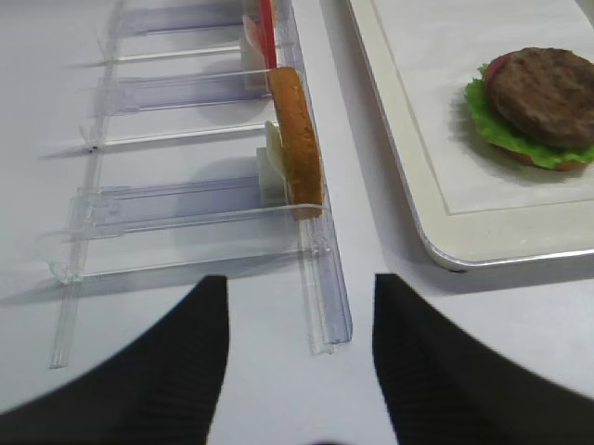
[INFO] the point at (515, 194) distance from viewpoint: 36.3 cm
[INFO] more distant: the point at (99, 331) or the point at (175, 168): the point at (175, 168)
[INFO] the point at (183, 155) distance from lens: 39.8 cm
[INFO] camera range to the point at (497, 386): 6.8 cm
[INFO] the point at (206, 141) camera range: 40.9 cm
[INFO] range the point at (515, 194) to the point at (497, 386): 33.0 cm
